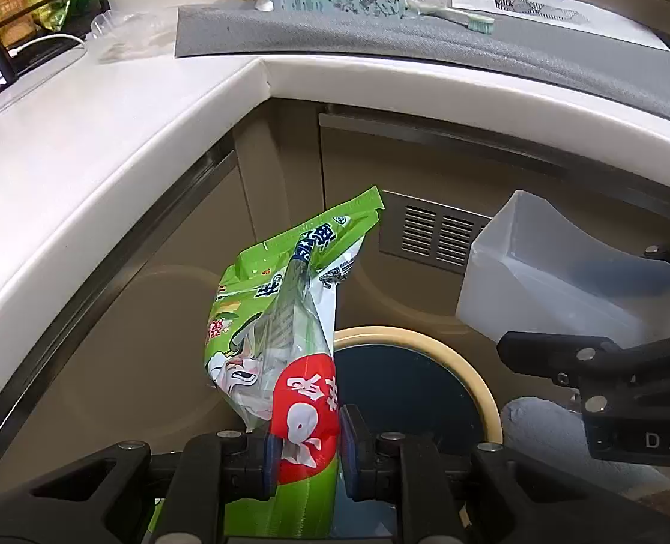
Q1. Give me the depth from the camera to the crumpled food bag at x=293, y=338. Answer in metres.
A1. Roughly 0.16 m.

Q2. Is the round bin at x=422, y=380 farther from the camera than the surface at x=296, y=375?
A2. Yes.

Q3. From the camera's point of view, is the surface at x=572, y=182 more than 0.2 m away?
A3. Yes.

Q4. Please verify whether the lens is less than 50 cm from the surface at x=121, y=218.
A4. Yes.

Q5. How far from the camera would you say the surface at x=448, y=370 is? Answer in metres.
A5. Roughly 0.52 m.

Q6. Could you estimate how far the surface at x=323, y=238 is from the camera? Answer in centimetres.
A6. Roughly 20 cm.

